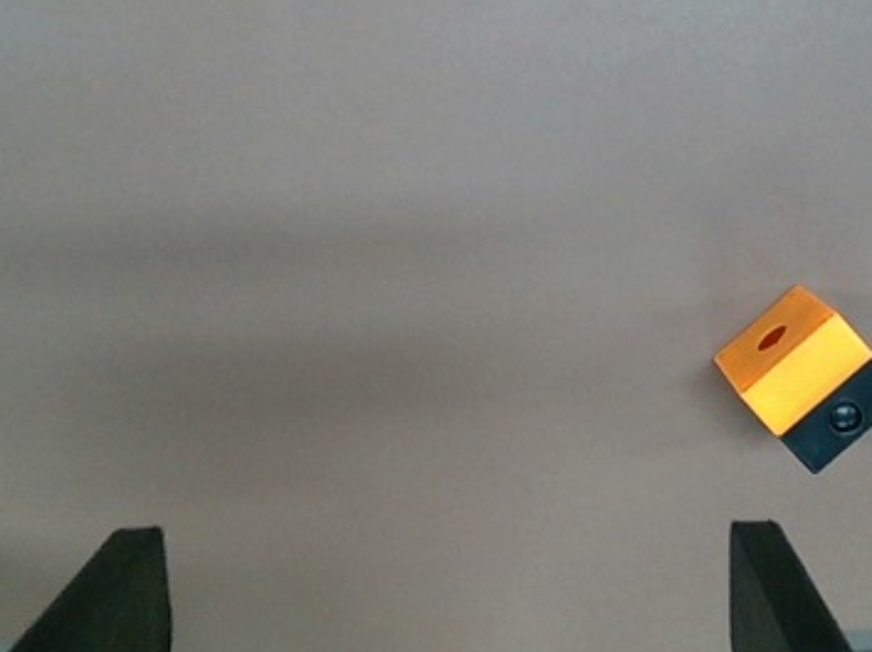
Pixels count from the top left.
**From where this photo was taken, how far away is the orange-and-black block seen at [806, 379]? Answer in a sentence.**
I'd estimate 0.535 m.

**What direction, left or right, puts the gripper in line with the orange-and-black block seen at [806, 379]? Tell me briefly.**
Easy: right.

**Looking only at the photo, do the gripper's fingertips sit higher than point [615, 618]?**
Yes.

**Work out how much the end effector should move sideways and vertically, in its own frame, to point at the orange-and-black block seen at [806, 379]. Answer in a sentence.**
You'd move 0.179 m right and 0.089 m down.

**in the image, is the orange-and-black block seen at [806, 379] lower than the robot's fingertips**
No.

